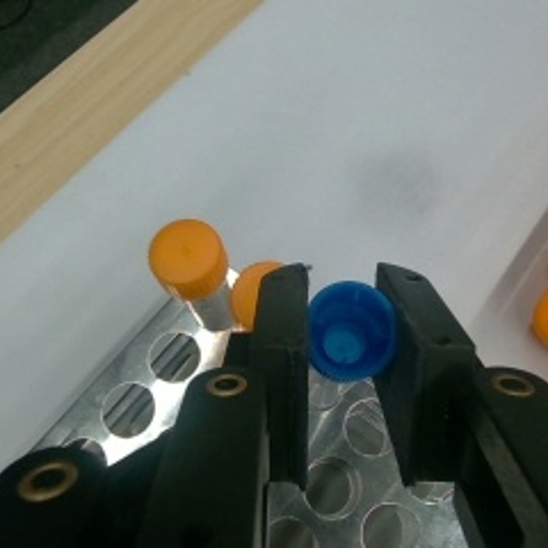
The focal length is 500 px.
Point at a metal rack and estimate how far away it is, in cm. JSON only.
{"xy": [151, 382], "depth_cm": 17.5}
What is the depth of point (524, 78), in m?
0.323
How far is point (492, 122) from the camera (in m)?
0.310
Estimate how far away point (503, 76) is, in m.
0.324
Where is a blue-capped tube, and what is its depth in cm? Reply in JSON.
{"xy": [352, 334], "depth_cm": 9.4}
